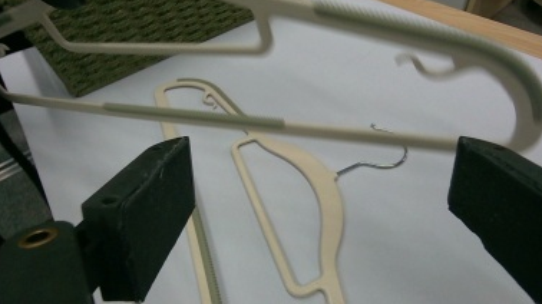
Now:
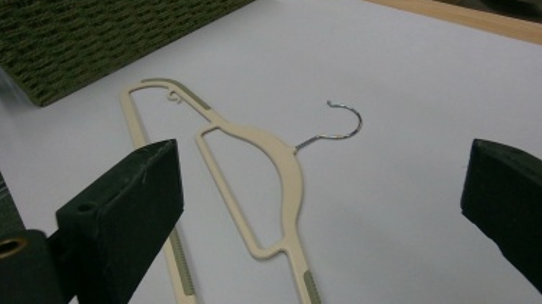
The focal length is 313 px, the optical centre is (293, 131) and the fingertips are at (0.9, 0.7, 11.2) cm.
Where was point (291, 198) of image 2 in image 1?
[331, 230]
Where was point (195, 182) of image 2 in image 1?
[230, 199]
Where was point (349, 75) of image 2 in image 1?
[394, 96]
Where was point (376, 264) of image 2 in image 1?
out of view
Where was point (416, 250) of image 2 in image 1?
out of view
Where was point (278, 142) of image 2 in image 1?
[318, 165]
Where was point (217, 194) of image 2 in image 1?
[252, 215]
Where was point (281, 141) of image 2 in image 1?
[321, 163]
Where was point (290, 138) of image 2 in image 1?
[331, 162]
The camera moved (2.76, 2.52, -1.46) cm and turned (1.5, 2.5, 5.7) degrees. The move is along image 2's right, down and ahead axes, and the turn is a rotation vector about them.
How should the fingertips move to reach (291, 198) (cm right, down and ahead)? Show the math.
In image 1: (331, 230)
Lens distortion: small
Corrected for the turn = (331, 230) rotated by (-1.5, -2.5, -5.7) degrees = (328, 235)
Shift in x = 328 - 291 = 37 px
Pixels from centre = 328 - 293 = 35 px
Depth = (focal length * move right - pixels from centre * move ahead) / shift = (313 * 2.76 - 35 * (-1.46)) / 37 = (863.88 - (-51.1)) / 37 = 914.98 / 37 = 24.7 cm
Right of the camera = (x - centre x) * depth / focal length = (291 - 293) * 24.7 / 313 = -0.2 cm
Down from the camera = (y - centre y) * depth / focal length = (198 - 131) * 24.7 / 313 = 5.3 cm
From the fingertips = (right, down, depth) - fingertips = (-0.2, 5.3, 24.7) - (0.9, 0.7, 11.2) = (-1.1, 4.6, 13.5) cm
Would the fingertips close on that exact spot? no
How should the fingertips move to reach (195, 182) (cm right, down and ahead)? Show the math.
In image 1: (230, 199)
Lens distortion: small
Corrected for the turn = (230, 199) rotated by (-1.5, -2.5, -5.7) degrees = (223, 215)
Shift in y = 215 - 182 = 33 px
Pixels from centre = 215 - 131 = 84 px
Depth = (focal length * move down - pixels from centre * move ahead) / shift = (313 * 2.52 - 84 * (-1.46)) / 33 = (788.76 - (-122.64)) / 33 = 911.4 / 33 = 27.6 cm
Right of the camera = (x - centre x) * depth / focal length = (195 - 293) * 27.6 / 313 = -8.6 cm
Down from the camera = (y - centre y) * depth / focal length = (182 - 131) * 27.6 / 313 = 4.5 cm
From the fingertips = (right, down, depth) - fingertips = (-8.6, 4.5, 27.6) - (0.9, 0.7, 11.2) = (-9.5, 3.8, 16.4) cm
Would the fingertips close on that exact spot? no
